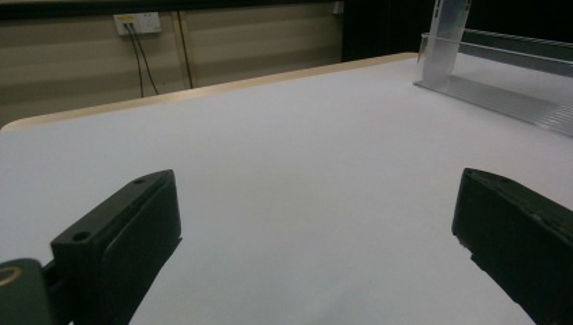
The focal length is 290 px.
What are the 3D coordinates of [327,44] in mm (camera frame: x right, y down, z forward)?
(256, -748, 1845)

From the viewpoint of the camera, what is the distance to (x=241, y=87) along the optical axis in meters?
0.504

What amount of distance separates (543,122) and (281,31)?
148.2 cm

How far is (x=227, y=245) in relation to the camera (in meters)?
0.194

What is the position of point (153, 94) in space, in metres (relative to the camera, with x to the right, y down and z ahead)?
(-0.634, -0.326, 1.387)

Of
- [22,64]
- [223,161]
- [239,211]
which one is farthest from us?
[22,64]

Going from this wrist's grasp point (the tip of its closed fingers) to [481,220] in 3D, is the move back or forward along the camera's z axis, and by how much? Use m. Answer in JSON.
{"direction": "back", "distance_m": 0.031}

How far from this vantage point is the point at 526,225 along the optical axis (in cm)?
6.8

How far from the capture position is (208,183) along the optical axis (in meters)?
0.249

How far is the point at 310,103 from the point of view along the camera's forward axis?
0.392 meters

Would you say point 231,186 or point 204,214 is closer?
point 204,214

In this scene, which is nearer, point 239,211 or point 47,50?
point 239,211

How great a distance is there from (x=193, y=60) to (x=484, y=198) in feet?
5.044

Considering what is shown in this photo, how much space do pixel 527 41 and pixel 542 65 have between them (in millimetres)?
62

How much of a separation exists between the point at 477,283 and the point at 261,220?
0.140 m

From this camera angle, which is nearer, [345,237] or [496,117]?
[345,237]

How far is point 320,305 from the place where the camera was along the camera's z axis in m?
0.160

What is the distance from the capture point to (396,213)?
21.8cm

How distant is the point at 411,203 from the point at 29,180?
1.056 feet

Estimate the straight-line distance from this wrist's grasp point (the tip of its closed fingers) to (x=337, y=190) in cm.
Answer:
13.3

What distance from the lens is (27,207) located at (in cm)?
22.3

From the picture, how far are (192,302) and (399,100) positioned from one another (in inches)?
14.00

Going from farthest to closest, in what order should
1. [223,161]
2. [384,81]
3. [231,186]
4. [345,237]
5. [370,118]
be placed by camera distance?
[384,81]
[370,118]
[223,161]
[231,186]
[345,237]

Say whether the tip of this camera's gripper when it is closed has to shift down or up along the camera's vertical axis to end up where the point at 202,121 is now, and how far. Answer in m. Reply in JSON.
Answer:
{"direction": "up", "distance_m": 0.057}

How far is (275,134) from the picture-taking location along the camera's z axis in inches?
12.65

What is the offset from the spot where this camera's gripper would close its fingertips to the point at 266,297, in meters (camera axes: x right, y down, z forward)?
(-0.021, 0.068, 0.050)

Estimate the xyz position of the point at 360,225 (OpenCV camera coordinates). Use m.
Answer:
(0.052, 0.044, 0.209)
